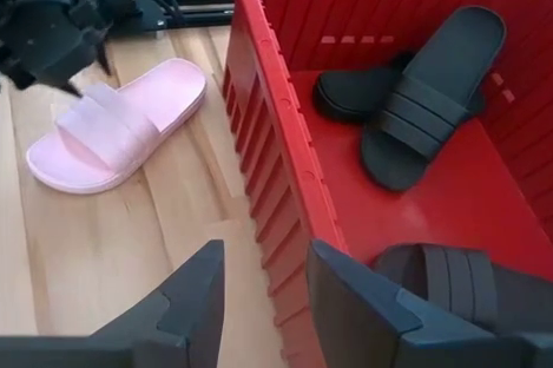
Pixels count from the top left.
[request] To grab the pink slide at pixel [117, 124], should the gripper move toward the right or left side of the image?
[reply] Left
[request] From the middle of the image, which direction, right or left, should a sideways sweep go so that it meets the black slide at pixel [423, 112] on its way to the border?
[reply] Right
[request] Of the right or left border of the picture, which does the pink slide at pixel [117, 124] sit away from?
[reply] Right
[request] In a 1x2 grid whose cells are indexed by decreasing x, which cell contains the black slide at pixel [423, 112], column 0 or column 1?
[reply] Column 0
